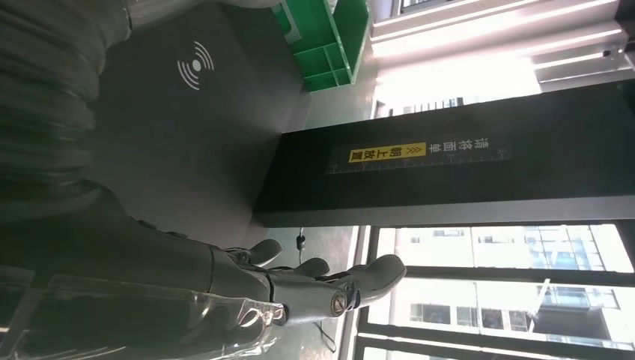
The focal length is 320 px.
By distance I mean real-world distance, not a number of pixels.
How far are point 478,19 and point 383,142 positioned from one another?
2548 mm

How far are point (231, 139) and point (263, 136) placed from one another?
0.067 metres

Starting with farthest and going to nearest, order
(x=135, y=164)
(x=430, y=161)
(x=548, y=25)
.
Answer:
(x=548, y=25) → (x=430, y=161) → (x=135, y=164)

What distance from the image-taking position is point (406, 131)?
37.4 cm

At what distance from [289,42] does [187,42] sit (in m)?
0.206

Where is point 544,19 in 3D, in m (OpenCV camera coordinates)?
(1.628, -1.176, 2.282)

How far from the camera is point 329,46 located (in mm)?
460

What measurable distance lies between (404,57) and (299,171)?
2.591 metres

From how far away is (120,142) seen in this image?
231 millimetres

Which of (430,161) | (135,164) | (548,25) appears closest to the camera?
(135,164)

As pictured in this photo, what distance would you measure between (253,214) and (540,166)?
0.299 meters

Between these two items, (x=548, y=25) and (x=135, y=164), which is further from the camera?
(x=548, y=25)

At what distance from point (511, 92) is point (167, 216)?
3.027 metres

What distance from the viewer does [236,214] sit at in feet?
1.167

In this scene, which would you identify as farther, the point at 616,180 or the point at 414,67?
the point at 414,67

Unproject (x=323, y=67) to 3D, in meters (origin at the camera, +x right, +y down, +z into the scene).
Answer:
(0.011, -0.178, 0.493)

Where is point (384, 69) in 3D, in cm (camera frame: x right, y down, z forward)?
(58.1, -98.1, 274.7)

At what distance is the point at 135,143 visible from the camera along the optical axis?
242 mm

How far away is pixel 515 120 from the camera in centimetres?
33.0

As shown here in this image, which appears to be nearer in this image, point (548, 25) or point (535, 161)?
point (535, 161)

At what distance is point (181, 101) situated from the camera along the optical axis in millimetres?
283

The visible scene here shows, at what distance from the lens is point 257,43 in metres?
0.395

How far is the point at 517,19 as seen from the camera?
90.94 inches
